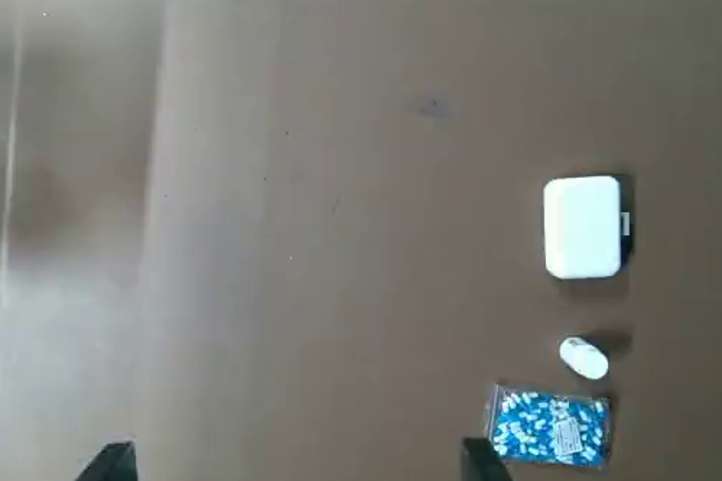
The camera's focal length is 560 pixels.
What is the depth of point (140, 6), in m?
0.614
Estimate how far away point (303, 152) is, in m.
0.627
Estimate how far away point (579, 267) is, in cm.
60.0
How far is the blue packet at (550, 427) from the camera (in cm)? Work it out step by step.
Physical size ≈ 14.3 cm
Edges: (486, 420), (610, 435)
Size in pixels = sqrt((610 - 486)^2 + (435 - 420)^2) = 125 px
Depth = focal length * physical size / size in pixels = 560 * 14.3 / 125 = 64.1 cm
